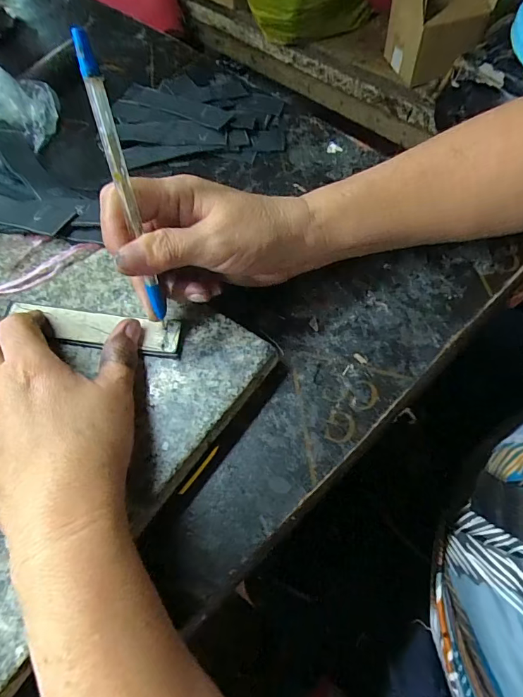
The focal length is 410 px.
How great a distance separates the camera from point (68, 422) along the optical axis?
0.643 ft

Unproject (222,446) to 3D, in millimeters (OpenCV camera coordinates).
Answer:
(-23, 59, 244)

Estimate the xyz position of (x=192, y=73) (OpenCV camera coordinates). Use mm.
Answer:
(-72, -285, 424)

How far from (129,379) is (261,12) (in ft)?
3.197

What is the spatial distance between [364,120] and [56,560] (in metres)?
0.992

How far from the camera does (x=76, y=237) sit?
1.012ft

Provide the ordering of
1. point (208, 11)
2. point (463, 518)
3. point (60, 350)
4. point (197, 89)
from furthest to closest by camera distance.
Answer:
point (208, 11) → point (197, 89) → point (463, 518) → point (60, 350)

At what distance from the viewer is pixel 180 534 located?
0.225 m

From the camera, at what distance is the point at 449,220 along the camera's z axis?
0.261 metres

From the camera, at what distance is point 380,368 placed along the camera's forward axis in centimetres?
25.7

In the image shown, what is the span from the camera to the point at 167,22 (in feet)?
3.535

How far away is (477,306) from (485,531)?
15.9cm

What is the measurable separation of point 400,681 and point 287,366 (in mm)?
257

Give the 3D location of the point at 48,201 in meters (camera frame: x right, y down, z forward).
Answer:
(-0.167, -0.115, 0.320)

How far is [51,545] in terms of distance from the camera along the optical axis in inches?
6.61

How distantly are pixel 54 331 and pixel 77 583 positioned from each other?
162mm

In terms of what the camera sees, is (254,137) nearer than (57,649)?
No

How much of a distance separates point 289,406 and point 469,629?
0.198 metres

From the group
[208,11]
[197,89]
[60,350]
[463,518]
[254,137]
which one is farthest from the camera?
[208,11]

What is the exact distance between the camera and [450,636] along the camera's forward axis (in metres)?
0.293

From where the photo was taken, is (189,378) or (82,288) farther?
(82,288)

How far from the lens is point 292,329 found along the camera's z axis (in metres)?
0.278

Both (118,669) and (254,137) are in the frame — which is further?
(254,137)
